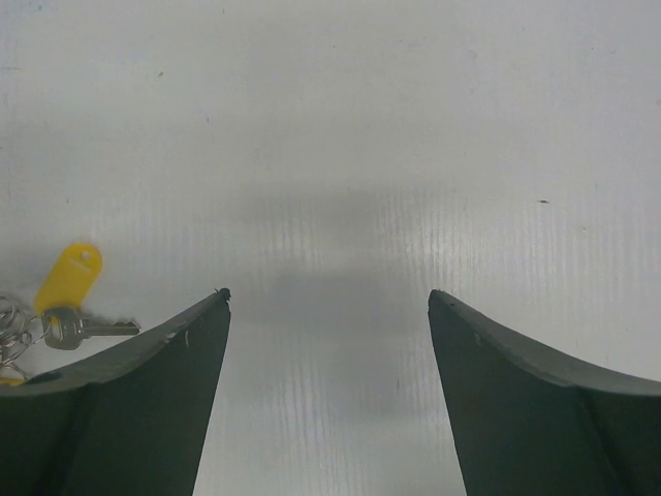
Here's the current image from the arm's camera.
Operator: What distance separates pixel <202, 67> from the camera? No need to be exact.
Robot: 0.22 meters from the camera.
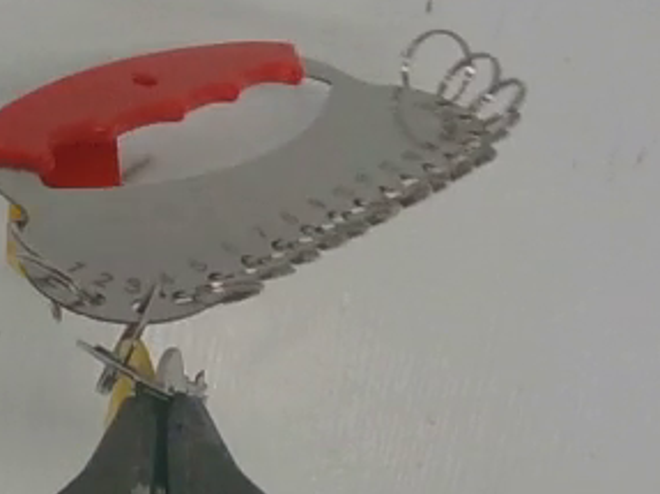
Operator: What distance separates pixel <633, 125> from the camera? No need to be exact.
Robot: 0.38 meters from the camera.
